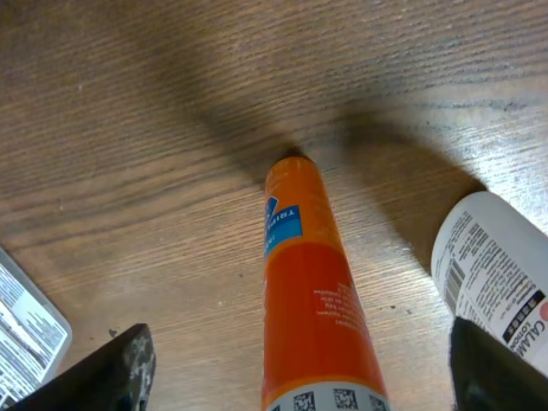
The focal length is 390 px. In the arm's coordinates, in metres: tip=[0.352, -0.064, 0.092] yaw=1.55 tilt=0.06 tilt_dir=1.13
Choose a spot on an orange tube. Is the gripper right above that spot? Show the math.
Orange tube: pixel (322, 377)
Where the gripper would land: (276, 183)
Gap right in the image ≈ 0.006 m
Gap up in the image ≈ 0.011 m (as if seen from straight overhead; perspective puts the point's pixel below the landing spot)
Image right, in the arm's axes = (cos(yaw), sin(yaw)) = (cos(1.55), sin(1.55)) = (0.021, 1.000)
Image up, in the arm's axes = (-sin(yaw), cos(yaw)) = (-1.000, 0.021)
Move = gap right · image right + gap up · image up = 0.006 · (0.021, 1.000) + 0.011 · (-1.000, 0.021) = (-0.011, 0.006) m
Target = tip + move = (0.352, -0.064) + (-0.011, 0.006) = (0.341, -0.058) m
Distance to move = √((-0.011)² + 0.006²) = 0.013 m
Lined up (within 0.02 m)? 0.013 < 0.02, so yes
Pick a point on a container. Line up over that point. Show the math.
Container: pixel (515, 284)
Where the gripper would land: (276, 183)
Gap right in the image ≈ 0.086 m
Gap up in the image ≈ -0.015 m
Image right, in the arm's axes = (cos(yaw), sin(yaw)) = (cos(1.55), sin(1.55)) = (0.021, 1.000)
Image up, in the arm's axes = (-sin(yaw), cos(yaw)) = (-1.000, 0.021)
Move = gap right · image right + gap up · image up = 0.086 · (0.021, 1.000) + (-0.015) · (-1.000, 0.021) = (0.017, 0.086) m
Target = tip + move = (0.352, -0.064) + (0.017, 0.086) = (0.369, 0.022) m
Distance to move = √(0.017² + 0.086²) = 0.088 m
Lined up before the move (within 0.02 m)? 0.088 ≥ 0.02, so no
